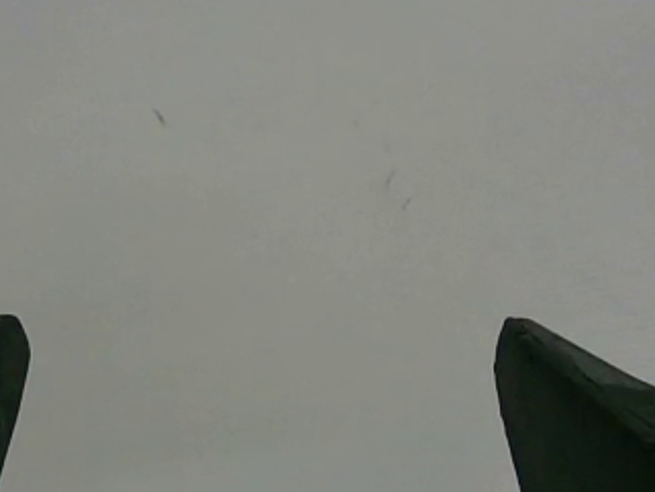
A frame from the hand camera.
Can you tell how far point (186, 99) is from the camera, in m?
roughly 0.455 m
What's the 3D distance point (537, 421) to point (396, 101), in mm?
roughly 323 mm
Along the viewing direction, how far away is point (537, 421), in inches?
roughly 5.0 in
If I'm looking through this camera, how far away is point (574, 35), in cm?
roughly 43.5 cm
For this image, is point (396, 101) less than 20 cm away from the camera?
no
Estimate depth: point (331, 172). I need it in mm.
roughly 418 mm
